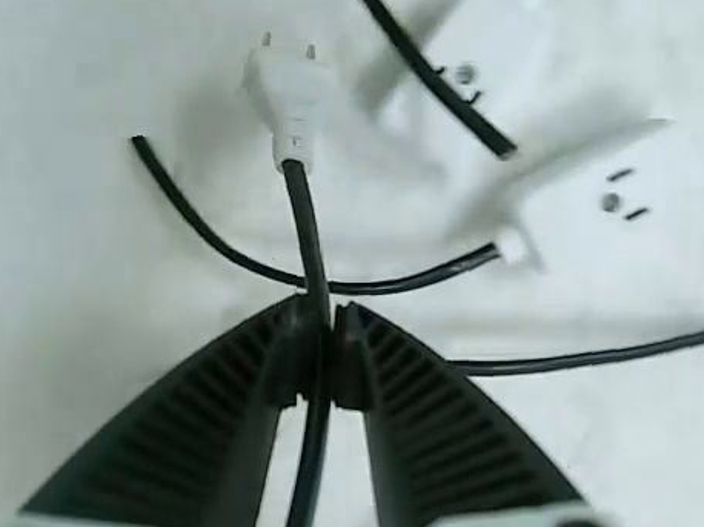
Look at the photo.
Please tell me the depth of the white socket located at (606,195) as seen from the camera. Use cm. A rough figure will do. 19 centimeters
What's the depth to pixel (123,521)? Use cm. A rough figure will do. 8 centimeters
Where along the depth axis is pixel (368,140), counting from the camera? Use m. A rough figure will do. 0.21 meters
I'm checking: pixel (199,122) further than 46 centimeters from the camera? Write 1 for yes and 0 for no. 0
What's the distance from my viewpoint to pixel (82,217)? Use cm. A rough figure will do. 22 centimeters
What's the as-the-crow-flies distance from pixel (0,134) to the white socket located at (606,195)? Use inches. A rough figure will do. 7 inches
